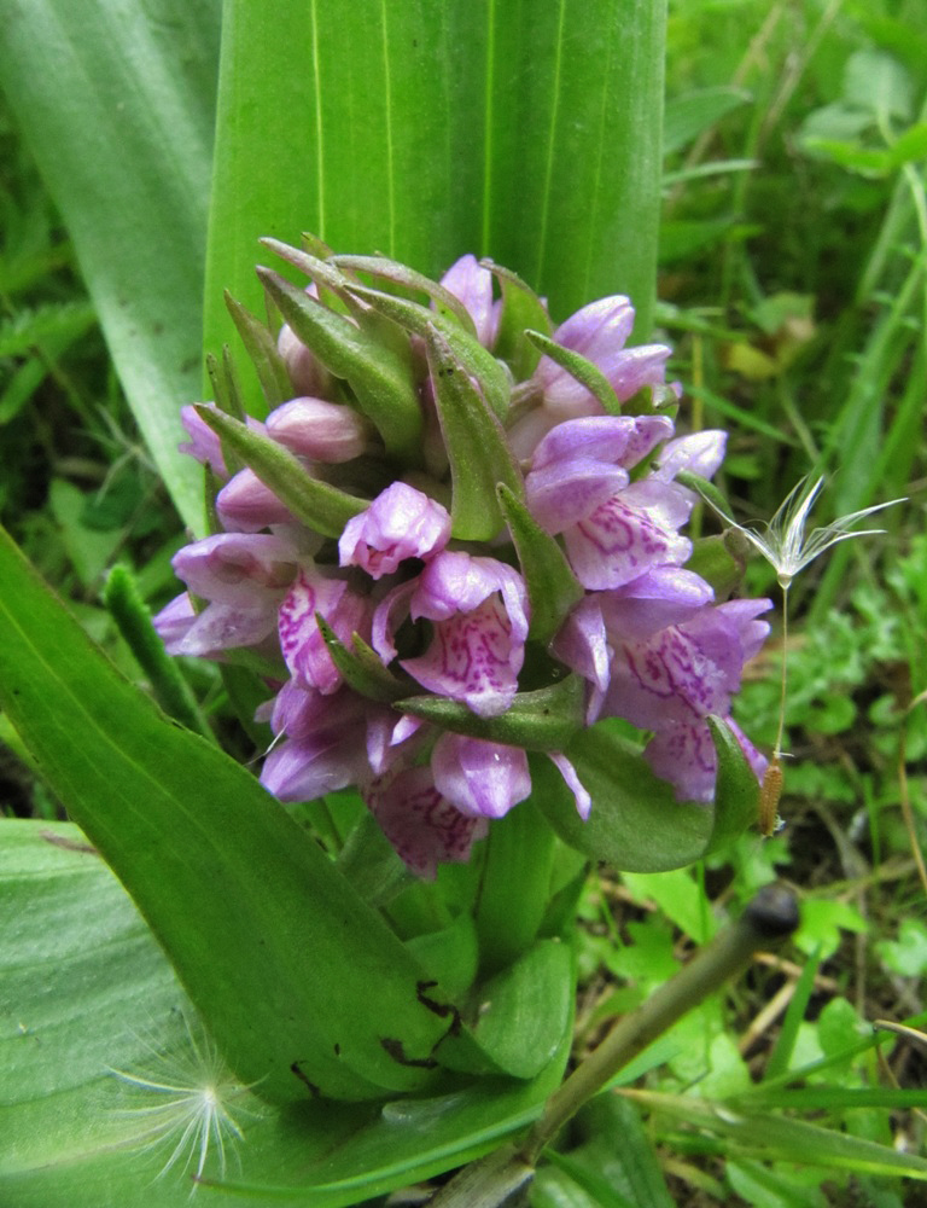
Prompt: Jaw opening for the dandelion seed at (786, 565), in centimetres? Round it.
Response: 1

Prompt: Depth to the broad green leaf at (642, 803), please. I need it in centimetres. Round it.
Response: 10

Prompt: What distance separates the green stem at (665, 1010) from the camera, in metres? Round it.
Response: 0.10

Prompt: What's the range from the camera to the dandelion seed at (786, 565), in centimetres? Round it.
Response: 10

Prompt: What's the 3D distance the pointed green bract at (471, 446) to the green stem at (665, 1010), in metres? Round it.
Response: 0.03

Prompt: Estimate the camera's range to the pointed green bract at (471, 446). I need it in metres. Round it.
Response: 0.09

